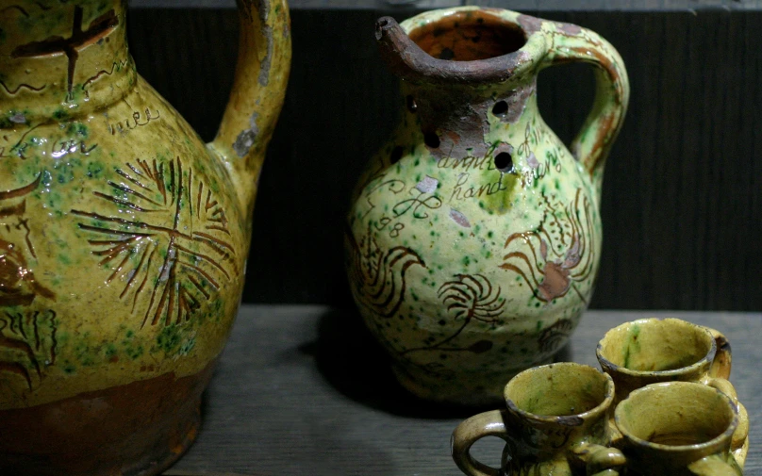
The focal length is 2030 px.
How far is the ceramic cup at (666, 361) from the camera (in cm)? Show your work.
Endpoints: (595, 348), (749, 420)
True size ≈ 9.4 cm
Apparent size = √((749 − 595)² + (420 − 348)²) = 170 px
Distance = focal length × true size ÷ apparent size = 2030 × 9.4 ÷ 170 = 112.2 cm
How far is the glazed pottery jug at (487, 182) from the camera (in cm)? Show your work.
Endpoints: (510, 9), (452, 402)
True size ≈ 23.3 cm
Apparent size = √((510 − 452)² + (402 − 9)²) = 397 px
Distance = focal length × true size ÷ apparent size = 2030 × 23.3 ÷ 397 = 119.1 cm
